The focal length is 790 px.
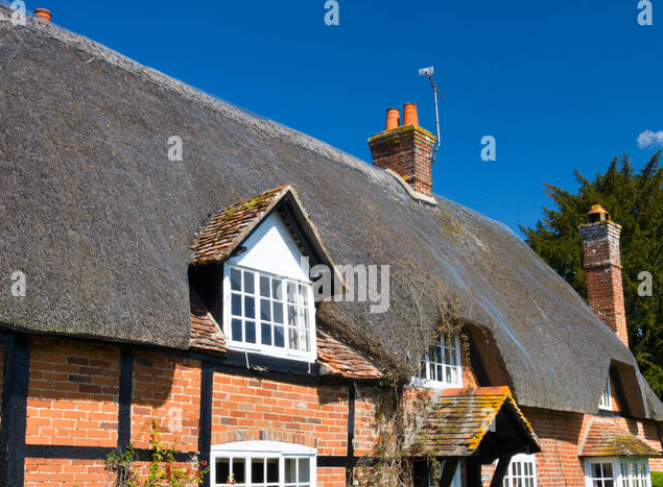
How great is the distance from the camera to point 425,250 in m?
13.8

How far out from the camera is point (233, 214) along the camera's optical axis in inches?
388

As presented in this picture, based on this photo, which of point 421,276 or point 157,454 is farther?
point 421,276

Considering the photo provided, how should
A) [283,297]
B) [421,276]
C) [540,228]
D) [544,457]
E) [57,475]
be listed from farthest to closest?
1. [540,228]
2. [544,457]
3. [421,276]
4. [283,297]
5. [57,475]

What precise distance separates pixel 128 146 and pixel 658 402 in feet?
50.2

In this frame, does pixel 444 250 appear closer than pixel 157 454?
No

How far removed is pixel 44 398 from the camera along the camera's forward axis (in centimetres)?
721

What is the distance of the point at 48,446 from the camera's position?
7.15 metres

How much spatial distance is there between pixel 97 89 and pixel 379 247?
4592 millimetres

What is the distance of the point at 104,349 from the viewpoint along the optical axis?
7720 mm

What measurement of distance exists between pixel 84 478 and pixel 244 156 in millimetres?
6025

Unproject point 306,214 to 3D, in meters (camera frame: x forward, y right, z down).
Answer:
(10.16, -0.32, -0.36)

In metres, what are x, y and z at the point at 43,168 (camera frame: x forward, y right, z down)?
(8.20, -2.94, -0.75)

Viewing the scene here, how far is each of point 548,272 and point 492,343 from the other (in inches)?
337

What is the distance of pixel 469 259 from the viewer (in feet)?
53.0

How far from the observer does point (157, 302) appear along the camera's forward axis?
780 centimetres

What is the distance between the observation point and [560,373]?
14473 millimetres

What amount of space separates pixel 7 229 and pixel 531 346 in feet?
32.0

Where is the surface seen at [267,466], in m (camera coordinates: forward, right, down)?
(9.21, -0.76, 2.67)

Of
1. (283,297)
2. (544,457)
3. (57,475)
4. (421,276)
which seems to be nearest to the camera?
(57,475)

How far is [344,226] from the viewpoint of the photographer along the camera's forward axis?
39.7 feet

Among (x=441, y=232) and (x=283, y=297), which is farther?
(x=441, y=232)

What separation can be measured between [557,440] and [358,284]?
20.8ft
